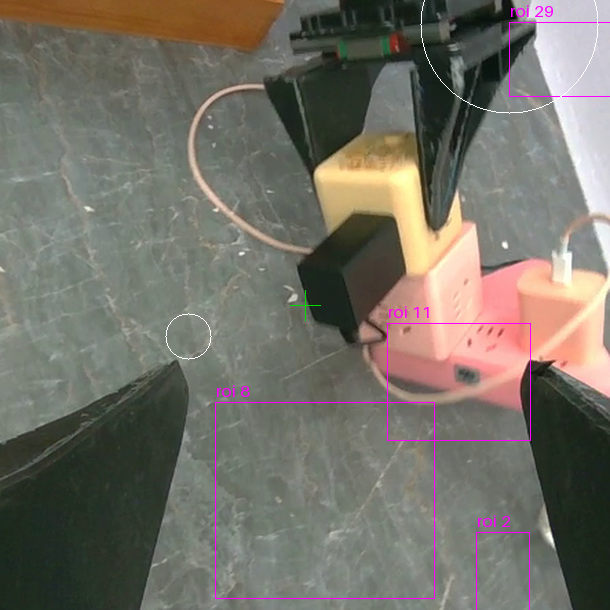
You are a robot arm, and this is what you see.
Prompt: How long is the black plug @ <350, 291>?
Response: 5.9 centimeters

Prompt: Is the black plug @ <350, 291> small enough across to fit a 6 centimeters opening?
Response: yes

